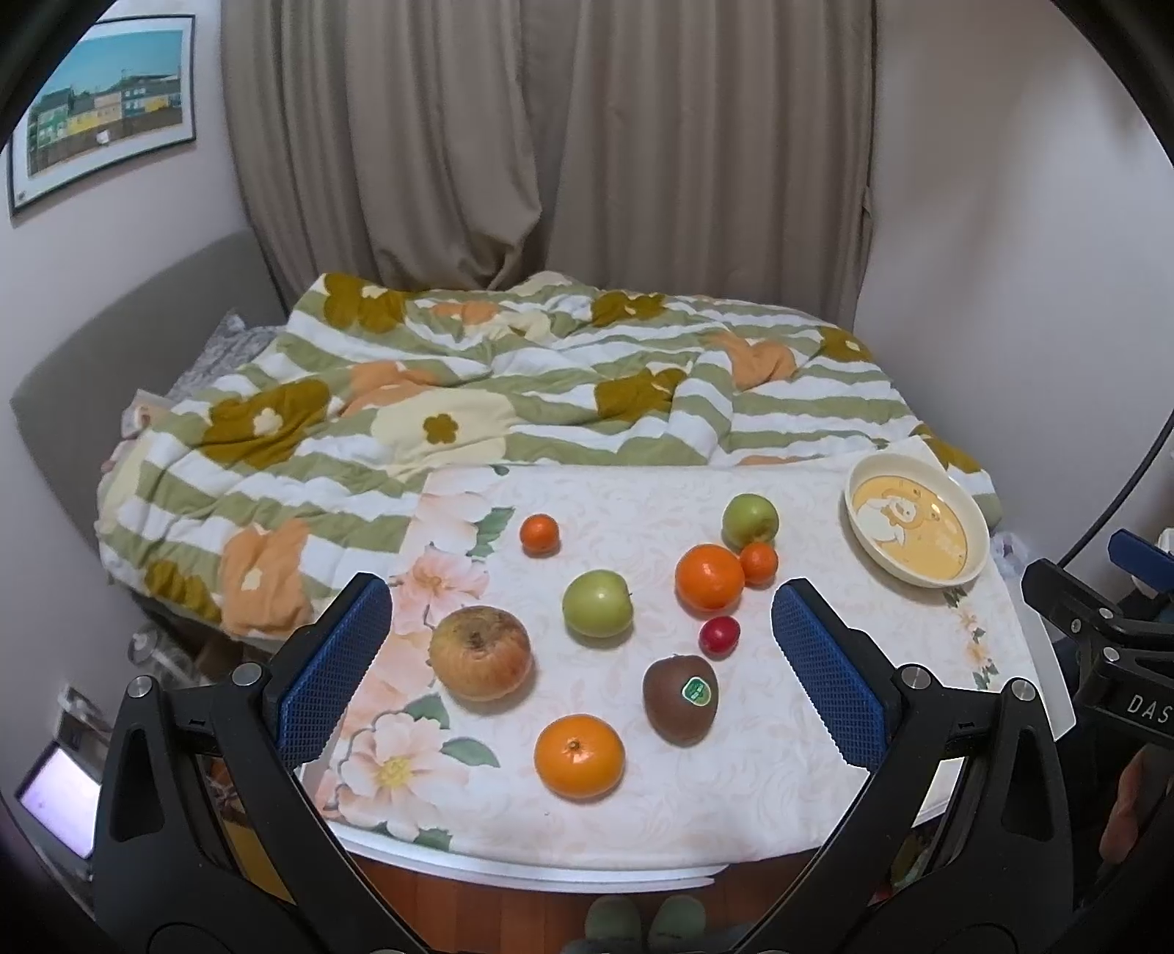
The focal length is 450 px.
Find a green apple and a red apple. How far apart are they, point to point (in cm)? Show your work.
Green apple: pixel (596, 601), depth ≈ 31.7 cm
Red apple: pixel (719, 634), depth ≈ 31.4 cm
Gap in the image plane ≈ 9.9 cm
Depth gap = 31.7 − 31.4 = 0.3 cm
Total distance = √(gap in the image plane² + depth gap²) = √(9.9² + 0.3²) = 9.9 cm
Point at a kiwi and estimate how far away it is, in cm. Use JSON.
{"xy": [679, 684], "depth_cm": 26.7}
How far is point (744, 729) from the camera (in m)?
0.27
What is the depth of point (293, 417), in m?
0.84
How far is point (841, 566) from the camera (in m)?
0.38
